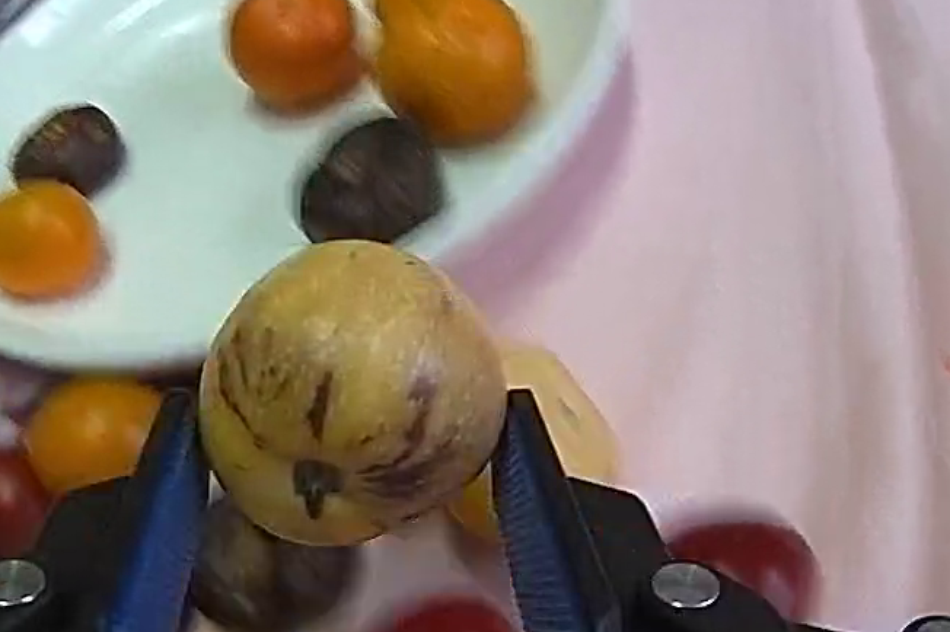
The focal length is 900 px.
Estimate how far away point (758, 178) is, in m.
0.230
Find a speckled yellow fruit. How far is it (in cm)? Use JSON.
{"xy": [350, 380], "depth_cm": 10.3}
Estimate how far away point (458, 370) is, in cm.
10.7
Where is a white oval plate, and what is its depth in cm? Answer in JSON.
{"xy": [197, 216], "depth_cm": 28.5}
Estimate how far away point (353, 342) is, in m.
0.104
